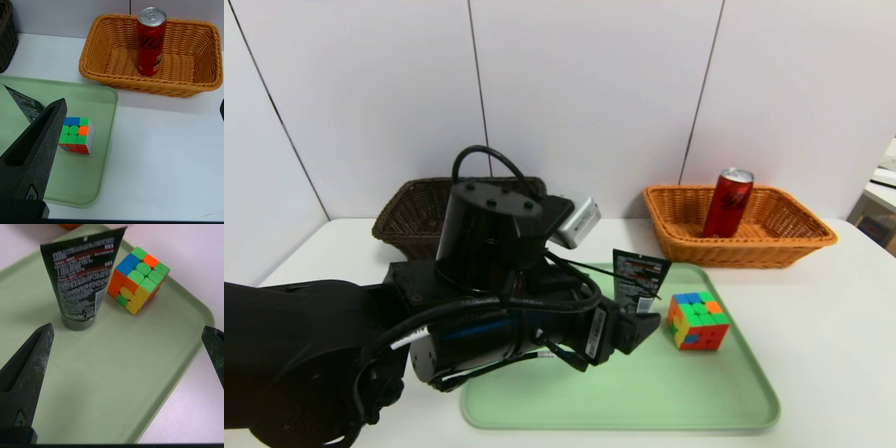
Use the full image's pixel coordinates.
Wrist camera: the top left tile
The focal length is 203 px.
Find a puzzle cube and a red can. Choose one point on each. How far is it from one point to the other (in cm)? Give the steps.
Puzzle cube: at (76, 135), depth ≈ 38.1 cm
Red can: at (151, 42), depth ≈ 40.4 cm
Difference in the image plane ≈ 23.5 cm
Depth difference = 40.4 − 38.1 = 2.3 cm
Straight-line distance = √(difference in the image plane² + depth difference²) = √(23.5² + 2.3²) = 23.6 cm
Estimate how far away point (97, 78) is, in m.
0.411
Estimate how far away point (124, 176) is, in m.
0.400
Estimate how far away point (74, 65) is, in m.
0.541
